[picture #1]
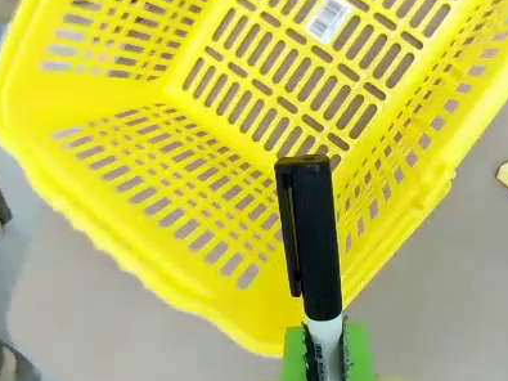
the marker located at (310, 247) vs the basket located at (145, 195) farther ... the basket
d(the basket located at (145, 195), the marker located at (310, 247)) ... 20.4 cm
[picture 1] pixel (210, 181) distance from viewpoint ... 34.9 cm
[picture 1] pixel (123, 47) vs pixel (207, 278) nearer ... pixel (207, 278)
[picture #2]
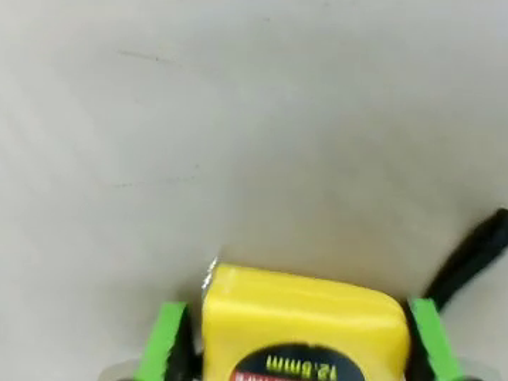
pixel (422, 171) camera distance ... 13.2 cm
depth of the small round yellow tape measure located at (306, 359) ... 13.2 cm
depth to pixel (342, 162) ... 13.4 cm
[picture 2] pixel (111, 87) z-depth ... 13.1 cm
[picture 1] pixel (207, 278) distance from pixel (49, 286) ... 36.3 cm
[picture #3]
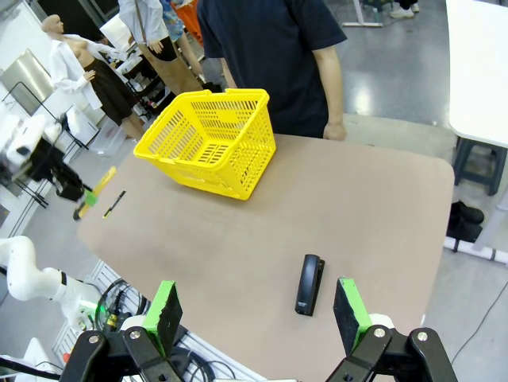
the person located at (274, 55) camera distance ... 78.1 cm
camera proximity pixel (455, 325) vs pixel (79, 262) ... pixel (455, 325)
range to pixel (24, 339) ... 211.8 cm
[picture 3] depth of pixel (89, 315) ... 88.0 cm
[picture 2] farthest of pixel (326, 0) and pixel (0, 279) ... pixel (0, 279)
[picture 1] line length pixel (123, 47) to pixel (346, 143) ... 20.1 cm
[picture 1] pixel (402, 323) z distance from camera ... 41.6 cm
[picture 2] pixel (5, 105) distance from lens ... 13.6 cm
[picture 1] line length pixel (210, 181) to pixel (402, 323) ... 23.0 cm
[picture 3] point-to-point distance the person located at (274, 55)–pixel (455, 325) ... 135.9 cm
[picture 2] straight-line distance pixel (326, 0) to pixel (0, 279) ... 13.8 cm
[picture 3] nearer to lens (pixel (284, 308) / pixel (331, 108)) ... pixel (284, 308)
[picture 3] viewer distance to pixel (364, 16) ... 285.2 cm
